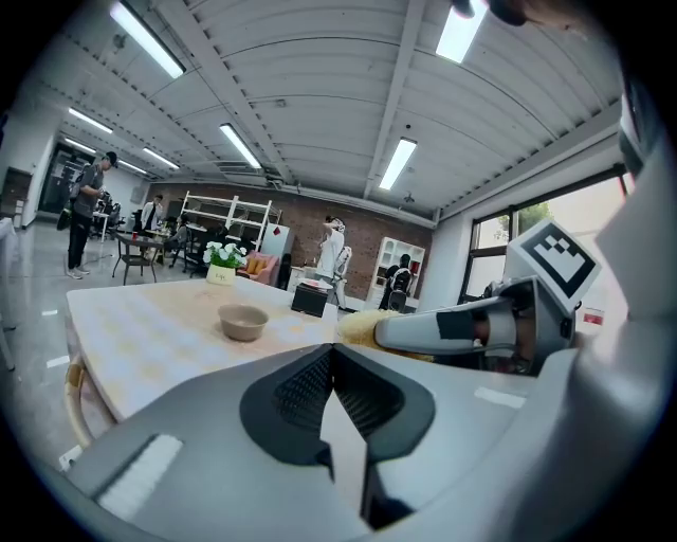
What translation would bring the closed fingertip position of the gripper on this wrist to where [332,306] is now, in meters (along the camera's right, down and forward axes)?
(-0.020, 0.138, 0.696)

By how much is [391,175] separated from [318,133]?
128.7 centimetres

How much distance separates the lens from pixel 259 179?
3421 millimetres

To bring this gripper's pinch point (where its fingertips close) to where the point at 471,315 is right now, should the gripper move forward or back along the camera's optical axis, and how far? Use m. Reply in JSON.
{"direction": "back", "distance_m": 0.030}

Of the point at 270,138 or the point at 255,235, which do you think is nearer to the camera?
the point at 270,138

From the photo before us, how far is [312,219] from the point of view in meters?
3.721

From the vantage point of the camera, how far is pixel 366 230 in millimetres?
3674

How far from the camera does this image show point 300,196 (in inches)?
146.60

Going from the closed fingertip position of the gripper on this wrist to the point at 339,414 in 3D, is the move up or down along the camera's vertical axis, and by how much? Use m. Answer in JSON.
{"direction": "down", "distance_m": 0.171}

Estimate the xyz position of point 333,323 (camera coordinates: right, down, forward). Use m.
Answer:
(-0.005, 0.198, 0.567)

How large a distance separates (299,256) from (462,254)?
3451 millimetres

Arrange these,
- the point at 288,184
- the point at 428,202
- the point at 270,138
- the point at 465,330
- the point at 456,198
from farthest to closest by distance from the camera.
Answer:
the point at 288,184 > the point at 428,202 > the point at 456,198 > the point at 270,138 > the point at 465,330

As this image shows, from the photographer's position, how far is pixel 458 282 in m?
2.554

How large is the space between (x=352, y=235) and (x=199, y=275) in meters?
3.525

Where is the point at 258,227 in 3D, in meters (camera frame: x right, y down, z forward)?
(-1.705, -0.943, 3.313)

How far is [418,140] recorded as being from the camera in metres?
1.629

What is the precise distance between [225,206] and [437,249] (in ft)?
17.198

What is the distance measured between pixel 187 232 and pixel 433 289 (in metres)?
5.457

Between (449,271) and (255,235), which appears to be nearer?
(449,271)

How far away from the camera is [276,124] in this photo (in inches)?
74.56

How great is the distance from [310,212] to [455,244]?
324.7 cm

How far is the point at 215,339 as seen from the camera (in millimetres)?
264

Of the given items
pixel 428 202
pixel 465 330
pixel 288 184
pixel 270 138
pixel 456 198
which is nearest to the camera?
pixel 465 330

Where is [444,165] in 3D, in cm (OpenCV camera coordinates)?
(166.8, -157.7, 189.6)

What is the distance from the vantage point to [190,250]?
2.747m

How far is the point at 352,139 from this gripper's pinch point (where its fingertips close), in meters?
2.742
